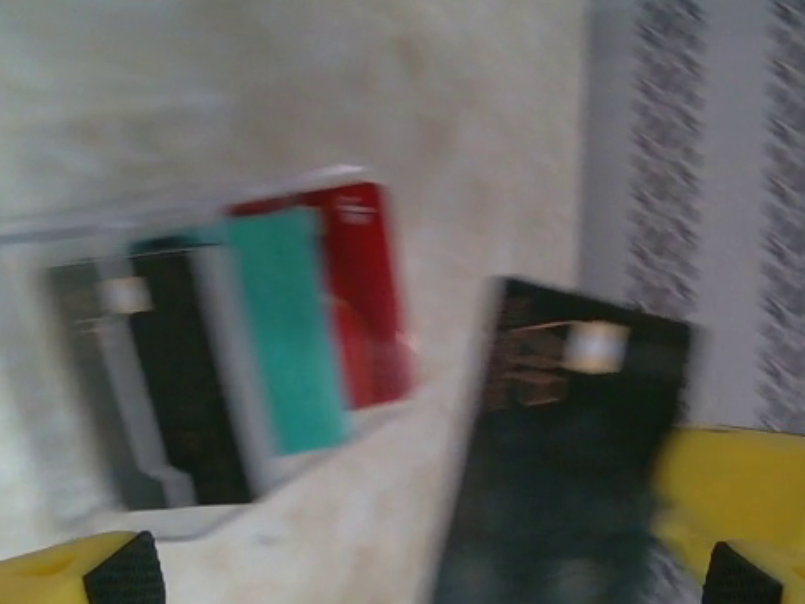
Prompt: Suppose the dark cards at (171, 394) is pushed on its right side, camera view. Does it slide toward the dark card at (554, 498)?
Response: no

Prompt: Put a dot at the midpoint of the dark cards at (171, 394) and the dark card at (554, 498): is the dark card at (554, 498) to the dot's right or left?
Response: right

